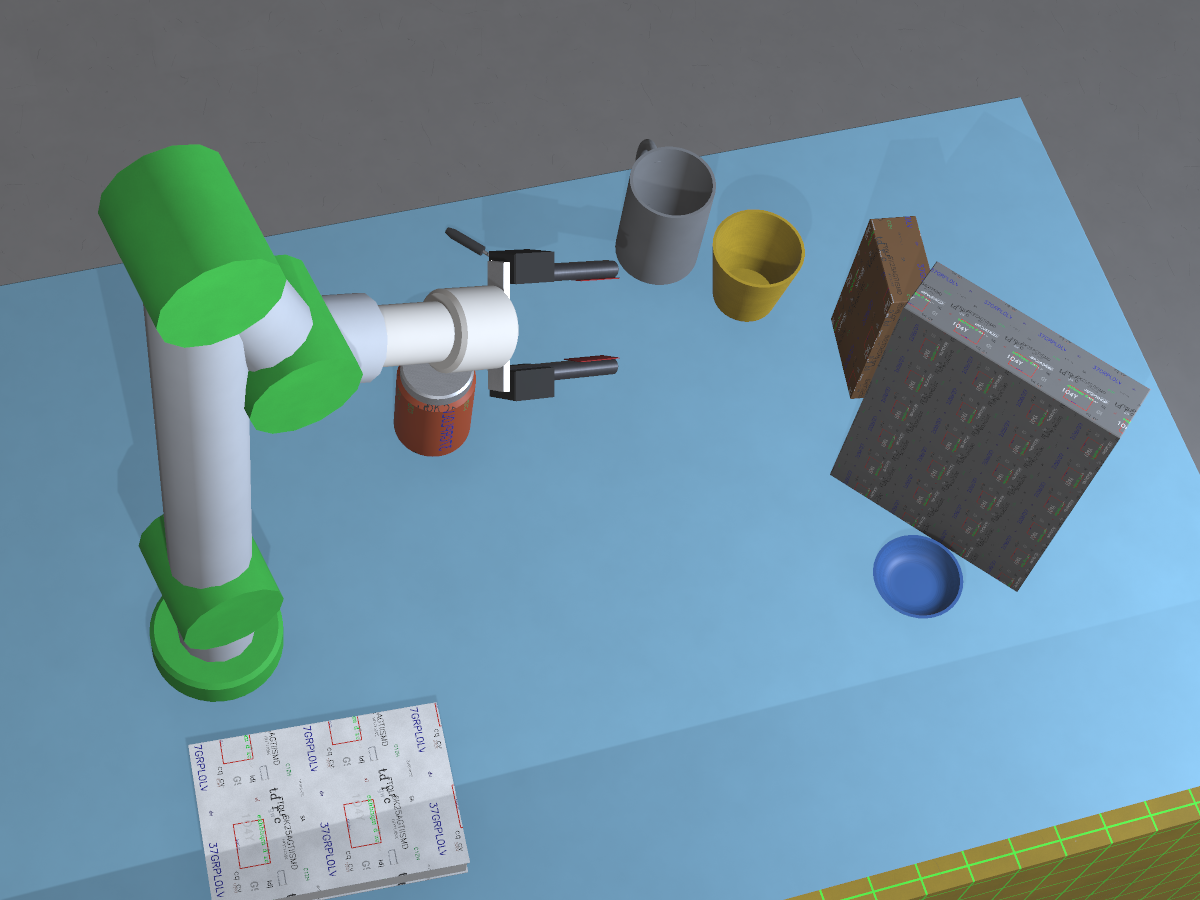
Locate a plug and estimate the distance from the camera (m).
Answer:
(466, 241), 2.113 m

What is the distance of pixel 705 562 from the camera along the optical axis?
198.7cm

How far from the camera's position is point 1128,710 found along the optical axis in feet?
6.444

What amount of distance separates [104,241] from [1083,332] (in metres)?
1.296

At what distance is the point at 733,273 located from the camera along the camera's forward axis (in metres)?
2.137

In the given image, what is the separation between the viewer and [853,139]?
7.342 ft

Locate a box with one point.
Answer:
(877, 295)

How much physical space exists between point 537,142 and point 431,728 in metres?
1.280

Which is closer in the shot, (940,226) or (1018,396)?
(1018,396)

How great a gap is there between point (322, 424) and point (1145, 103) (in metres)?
1.578

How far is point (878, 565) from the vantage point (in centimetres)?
198.6

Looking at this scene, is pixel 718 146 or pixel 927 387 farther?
pixel 718 146

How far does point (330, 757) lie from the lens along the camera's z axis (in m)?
1.830

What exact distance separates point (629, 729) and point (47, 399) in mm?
611

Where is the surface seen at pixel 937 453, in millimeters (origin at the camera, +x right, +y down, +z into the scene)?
(297, 3, 1916)

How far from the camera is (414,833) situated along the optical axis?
180.7cm

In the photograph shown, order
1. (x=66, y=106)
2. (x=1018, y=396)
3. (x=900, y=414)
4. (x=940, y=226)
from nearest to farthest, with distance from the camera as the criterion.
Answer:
(x=1018, y=396)
(x=900, y=414)
(x=940, y=226)
(x=66, y=106)

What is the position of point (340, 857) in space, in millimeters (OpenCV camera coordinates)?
(-213, 335, 1790)

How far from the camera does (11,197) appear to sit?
281.5 cm
